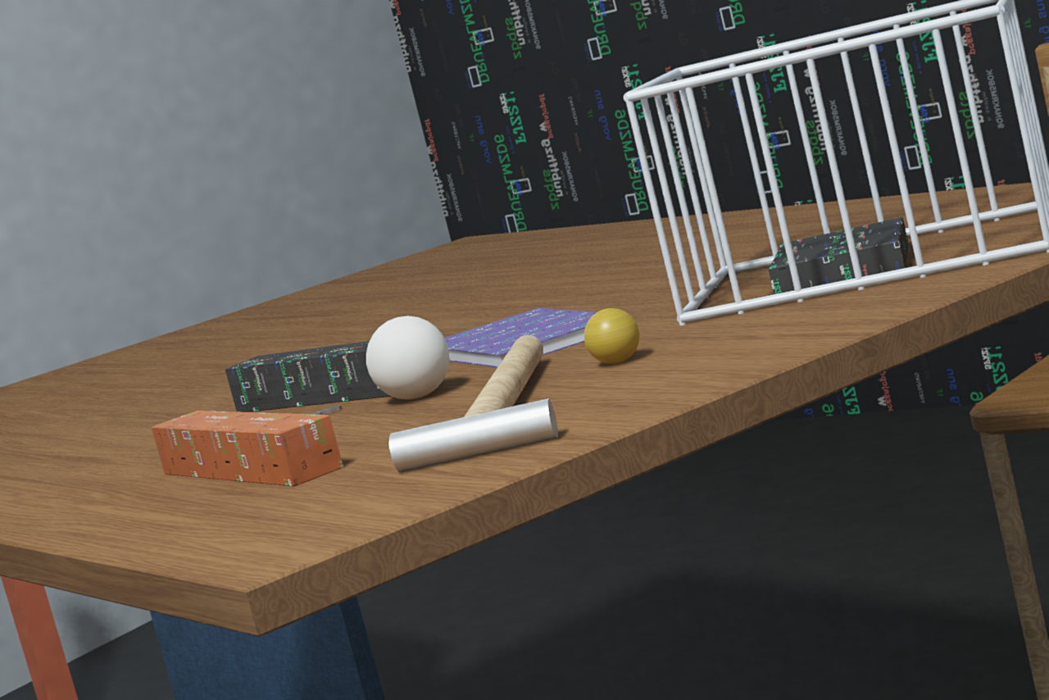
* **viewer distance to the hammer near (483, 418) (m):** 1.4
* **Distance (the spot at (83, 493), the hammer near (483, 418)) (m):** 0.4
* **camera range to the spot at (772, 561) (m):** 3.7
* **the box near (302, 378) distance to camera (m):** 1.7
* **camera depth of the ball near (407, 357) (m):** 1.6
* **the spot at (633, 327) distance to camera (m):** 1.6
* **the spot at (276, 25) depth (from camera) (m):** 4.9
* **farther object (the spot at (733, 222) | the spot at (968, 280)):** spot at (733, 222)
